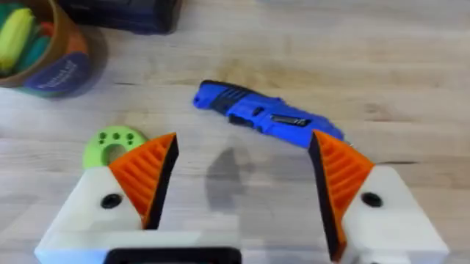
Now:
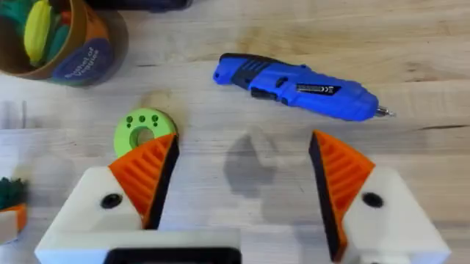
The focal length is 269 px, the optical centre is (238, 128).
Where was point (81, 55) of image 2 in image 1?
[58, 67]
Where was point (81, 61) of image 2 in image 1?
[58, 73]
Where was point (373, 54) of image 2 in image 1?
[339, 94]
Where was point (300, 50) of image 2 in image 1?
[275, 84]
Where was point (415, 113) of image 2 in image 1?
[373, 148]
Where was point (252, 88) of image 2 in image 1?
[231, 114]
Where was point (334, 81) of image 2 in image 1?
[305, 115]
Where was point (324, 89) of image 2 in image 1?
[296, 121]
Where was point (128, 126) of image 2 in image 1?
[101, 142]
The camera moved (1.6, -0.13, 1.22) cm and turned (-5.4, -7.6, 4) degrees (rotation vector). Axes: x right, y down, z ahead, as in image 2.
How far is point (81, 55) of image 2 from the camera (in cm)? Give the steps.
Match in image 1: (58, 67)
Lens distortion: small
With the camera's turn undone = (58, 67) rotated by (5.4, 7.6, -4) degrees = (98, 56)
Parallax in x = 98 - 81 = 17 px
Pixels from centre = 98 - 238 = -140 px
Depth = (focal length * move right - pixels from centre * move ahead) / parallax = (269 * 1.6 - (-140) * 1.22) / 17 = (430.4 - (-170.8)) / 17 = 601.2 / 17 = 35.4 cm
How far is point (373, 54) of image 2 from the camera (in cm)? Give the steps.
Match in image 1: (339, 94)
Lens distortion: small
With the camera's turn undone = (339, 94) rotated by (5.4, 7.6, -4) degrees = (381, 56)
Parallax in x = 381 - 373 = 8 px, too small to triangulate
Depth by eye ≈ 35.0 cm
